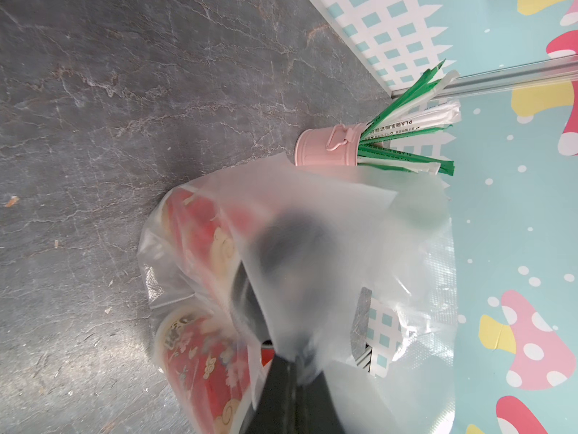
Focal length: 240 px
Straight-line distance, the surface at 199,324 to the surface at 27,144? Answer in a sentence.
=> The distance of the surface at 199,324 from the surface at 27,144 is about 0.184m.
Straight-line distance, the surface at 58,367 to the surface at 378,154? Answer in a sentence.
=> The distance of the surface at 58,367 from the surface at 378,154 is about 0.416m.
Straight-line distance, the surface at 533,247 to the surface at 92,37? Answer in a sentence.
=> The distance of the surface at 533,247 from the surface at 92,37 is about 0.802m.
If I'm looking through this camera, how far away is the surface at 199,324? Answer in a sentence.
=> The surface at 199,324 is at a depth of 0.216m.
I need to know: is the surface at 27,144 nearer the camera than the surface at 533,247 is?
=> yes
